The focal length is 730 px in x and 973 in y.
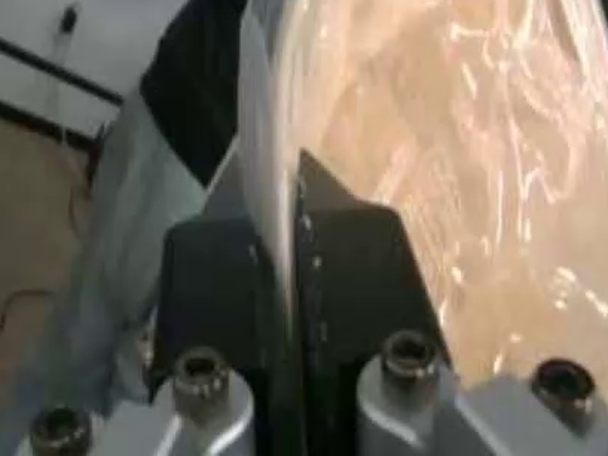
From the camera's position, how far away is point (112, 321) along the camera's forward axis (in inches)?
37.46

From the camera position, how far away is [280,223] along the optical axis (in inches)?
4.92

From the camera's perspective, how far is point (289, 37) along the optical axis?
0.133 m

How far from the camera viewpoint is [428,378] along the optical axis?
97 millimetres

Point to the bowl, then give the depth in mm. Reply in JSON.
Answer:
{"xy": [464, 91], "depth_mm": 208}

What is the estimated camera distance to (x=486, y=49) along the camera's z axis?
0.692 ft

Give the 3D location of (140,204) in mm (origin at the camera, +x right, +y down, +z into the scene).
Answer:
(-210, -23, 907)

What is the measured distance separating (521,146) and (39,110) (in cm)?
275.7

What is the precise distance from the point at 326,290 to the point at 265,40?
1.66 inches

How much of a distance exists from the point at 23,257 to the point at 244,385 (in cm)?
231.6

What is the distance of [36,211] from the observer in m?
2.439

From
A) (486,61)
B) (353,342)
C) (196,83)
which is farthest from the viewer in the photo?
(196,83)

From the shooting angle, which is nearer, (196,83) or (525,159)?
(525,159)

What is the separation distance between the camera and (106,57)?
8.993 ft

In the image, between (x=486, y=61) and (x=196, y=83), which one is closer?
(x=486, y=61)

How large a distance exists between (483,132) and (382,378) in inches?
4.90

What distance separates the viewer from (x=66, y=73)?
2660 mm

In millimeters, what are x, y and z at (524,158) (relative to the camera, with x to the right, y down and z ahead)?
(62, -16, 217)
